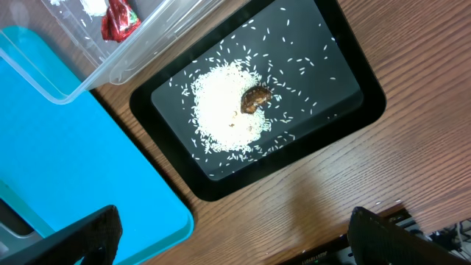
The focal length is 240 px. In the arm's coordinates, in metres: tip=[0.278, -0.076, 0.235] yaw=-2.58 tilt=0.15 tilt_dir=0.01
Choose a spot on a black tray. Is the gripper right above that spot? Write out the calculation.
Black tray: at (350, 106)
Spot straight below the gripper: (257, 100)
Error right in the image ~ 0.119 m
Error up in the image ~ -0.009 m
Image right, in the arm's axes = (cos(yaw), sin(yaw)) = (cos(-2.58), sin(-2.58)) = (-0.846, -0.533)
Image up, in the arm's axes = (-sin(yaw), cos(yaw)) = (0.533, -0.846)
Move = error right * image right + error up * image up = 0.119 * (-0.846, -0.533) + (-0.009) * (0.533, -0.846) = (-0.105, -0.056) m
Target = tip + move = (0.278, -0.076) + (-0.105, -0.056) = (0.173, -0.132) m
Length of the move = sqrt((-0.105)**2 + (-0.056)**2) = 0.119 m
Lined up (within 0.02 m)? 0.119 >= 0.02, so no
